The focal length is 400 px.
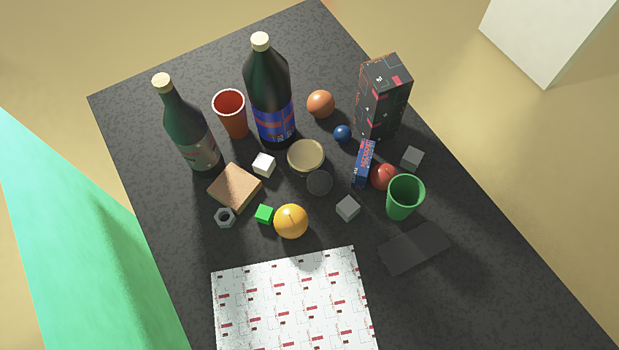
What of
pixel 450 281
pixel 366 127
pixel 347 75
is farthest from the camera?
pixel 347 75

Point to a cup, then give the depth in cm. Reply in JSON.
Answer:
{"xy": [229, 106], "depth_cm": 91.6}

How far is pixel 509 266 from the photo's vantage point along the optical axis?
80.3 centimetres

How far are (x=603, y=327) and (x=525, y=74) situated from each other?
50.03 inches

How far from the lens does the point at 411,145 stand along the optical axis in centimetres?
93.0

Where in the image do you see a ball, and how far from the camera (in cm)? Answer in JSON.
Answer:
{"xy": [319, 182], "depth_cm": 83.6}

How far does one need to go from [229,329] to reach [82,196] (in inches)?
26.34

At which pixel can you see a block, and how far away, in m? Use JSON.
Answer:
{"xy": [347, 208], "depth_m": 0.828}

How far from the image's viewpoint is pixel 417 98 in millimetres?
2081

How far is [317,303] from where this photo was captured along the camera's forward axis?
0.782 metres

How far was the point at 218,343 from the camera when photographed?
2.482 ft

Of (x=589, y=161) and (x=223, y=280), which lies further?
(x=589, y=161)

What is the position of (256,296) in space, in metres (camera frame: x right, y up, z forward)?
(-0.105, -0.241, 0.792)

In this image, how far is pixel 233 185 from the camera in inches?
34.19

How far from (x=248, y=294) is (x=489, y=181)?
1.458 m

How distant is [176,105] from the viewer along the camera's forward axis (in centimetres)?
69.6

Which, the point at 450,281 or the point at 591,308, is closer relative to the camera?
the point at 450,281

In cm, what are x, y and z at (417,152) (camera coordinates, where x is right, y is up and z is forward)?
(23.9, 5.1, 88.0)

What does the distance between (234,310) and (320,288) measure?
6.86 inches

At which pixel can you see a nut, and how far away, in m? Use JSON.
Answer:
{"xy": [220, 214], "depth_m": 0.856}

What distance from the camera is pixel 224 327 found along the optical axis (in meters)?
0.768
